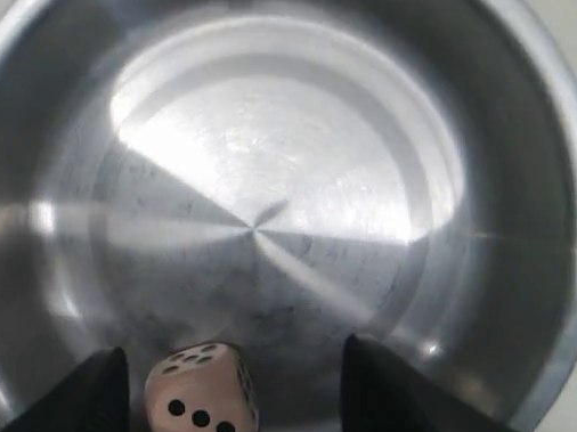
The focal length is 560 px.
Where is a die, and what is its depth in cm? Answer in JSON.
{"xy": [198, 390], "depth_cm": 16.7}
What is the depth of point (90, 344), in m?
0.20
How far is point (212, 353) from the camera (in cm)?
17.8
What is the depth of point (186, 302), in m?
0.20
